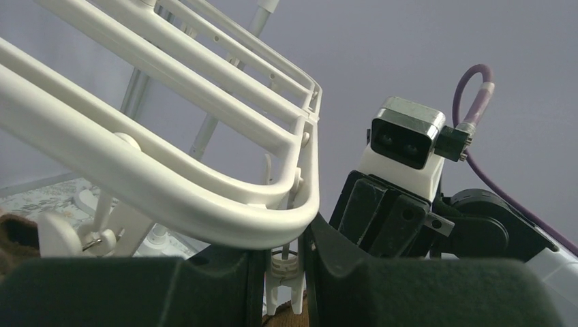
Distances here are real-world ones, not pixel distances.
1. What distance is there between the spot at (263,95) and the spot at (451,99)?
16.5 inches
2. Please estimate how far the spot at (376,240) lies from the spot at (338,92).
16.0 inches
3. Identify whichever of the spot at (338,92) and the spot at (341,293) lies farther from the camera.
The spot at (338,92)
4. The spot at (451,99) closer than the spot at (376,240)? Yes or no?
No
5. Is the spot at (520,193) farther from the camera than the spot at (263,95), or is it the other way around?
The spot at (520,193)
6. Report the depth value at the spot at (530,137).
19.3 inches
